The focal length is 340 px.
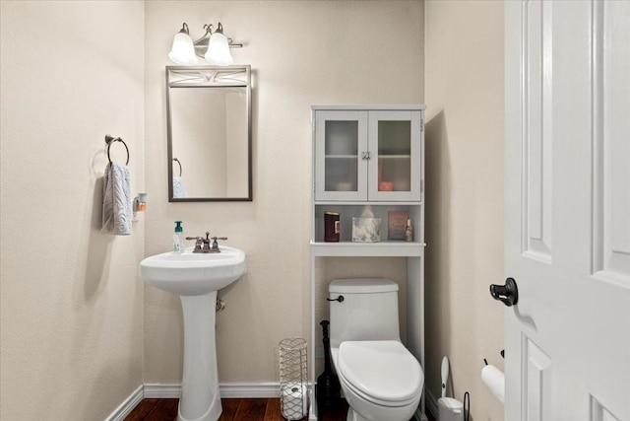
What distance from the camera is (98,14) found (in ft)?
5.73

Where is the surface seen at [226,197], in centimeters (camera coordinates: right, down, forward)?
(-55, -8, 216)

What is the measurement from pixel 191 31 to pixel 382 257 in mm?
1883

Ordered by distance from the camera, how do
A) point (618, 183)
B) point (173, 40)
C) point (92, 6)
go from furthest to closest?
point (173, 40) > point (92, 6) > point (618, 183)

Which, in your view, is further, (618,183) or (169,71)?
(169,71)

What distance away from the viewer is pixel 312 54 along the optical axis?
2.18 m

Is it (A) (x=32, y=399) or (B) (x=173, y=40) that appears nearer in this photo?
(A) (x=32, y=399)

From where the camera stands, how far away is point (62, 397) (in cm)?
149

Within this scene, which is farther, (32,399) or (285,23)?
(285,23)

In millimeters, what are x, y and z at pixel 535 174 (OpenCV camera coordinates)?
(456, -75, 708)

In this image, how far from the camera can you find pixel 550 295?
64 centimetres

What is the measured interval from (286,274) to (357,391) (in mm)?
881

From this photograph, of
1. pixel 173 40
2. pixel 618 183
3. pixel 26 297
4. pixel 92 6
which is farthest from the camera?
pixel 173 40

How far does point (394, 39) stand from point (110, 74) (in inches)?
65.7

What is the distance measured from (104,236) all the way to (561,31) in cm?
198

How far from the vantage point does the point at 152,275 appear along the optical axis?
1.66 metres

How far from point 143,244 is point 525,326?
209cm

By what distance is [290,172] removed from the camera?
7.13ft

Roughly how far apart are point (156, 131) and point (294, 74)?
0.95 metres

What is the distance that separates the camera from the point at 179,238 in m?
2.08

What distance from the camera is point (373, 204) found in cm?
196

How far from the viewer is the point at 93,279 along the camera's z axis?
1696mm

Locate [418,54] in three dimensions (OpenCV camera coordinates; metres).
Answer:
(0.66, -0.98, 2.17)
